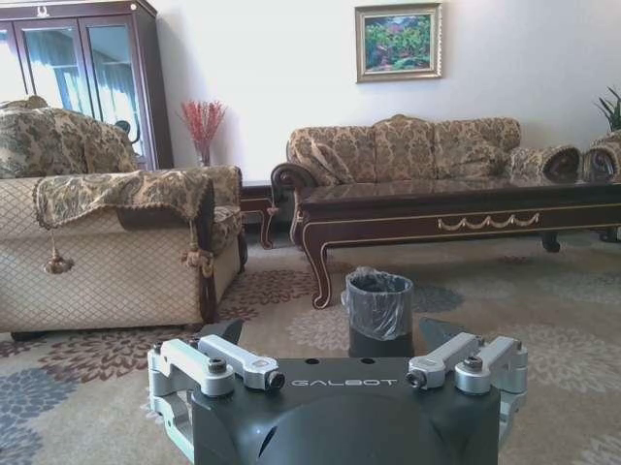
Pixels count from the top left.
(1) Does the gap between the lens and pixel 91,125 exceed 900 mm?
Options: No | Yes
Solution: Yes
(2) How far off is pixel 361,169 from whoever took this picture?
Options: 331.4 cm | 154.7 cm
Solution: 331.4 cm
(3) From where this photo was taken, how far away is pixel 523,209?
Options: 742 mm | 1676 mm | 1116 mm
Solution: 1676 mm
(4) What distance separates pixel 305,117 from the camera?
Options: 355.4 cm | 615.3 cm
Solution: 355.4 cm
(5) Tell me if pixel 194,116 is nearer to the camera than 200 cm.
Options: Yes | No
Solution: No
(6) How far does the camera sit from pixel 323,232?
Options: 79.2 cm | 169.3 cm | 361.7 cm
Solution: 169.3 cm
